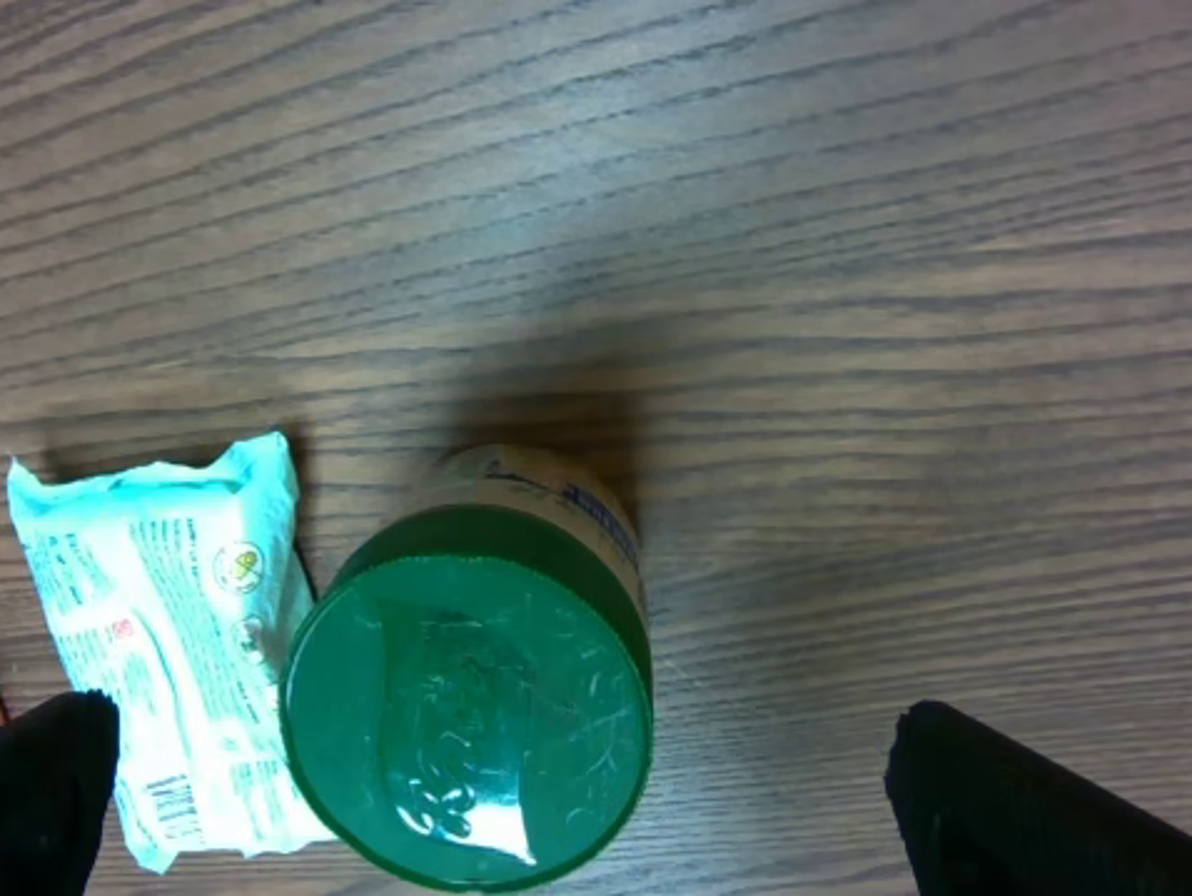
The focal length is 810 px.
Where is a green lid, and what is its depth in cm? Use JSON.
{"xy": [470, 662], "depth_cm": 13.2}
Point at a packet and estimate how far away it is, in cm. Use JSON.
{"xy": [158, 542], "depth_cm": 19.9}
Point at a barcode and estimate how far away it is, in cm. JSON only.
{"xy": [170, 792], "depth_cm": 22.6}
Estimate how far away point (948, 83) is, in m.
0.182
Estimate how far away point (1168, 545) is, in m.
0.198
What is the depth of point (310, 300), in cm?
20.9
